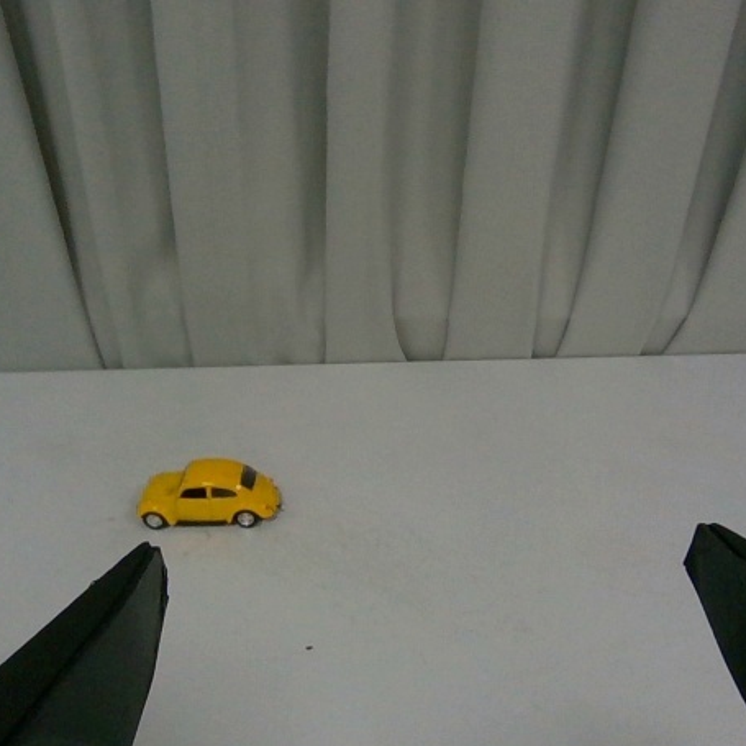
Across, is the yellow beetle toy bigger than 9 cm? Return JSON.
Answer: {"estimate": false}
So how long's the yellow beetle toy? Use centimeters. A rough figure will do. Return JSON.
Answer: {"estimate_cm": 10}
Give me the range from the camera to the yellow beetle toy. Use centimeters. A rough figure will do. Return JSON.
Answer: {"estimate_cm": 46}
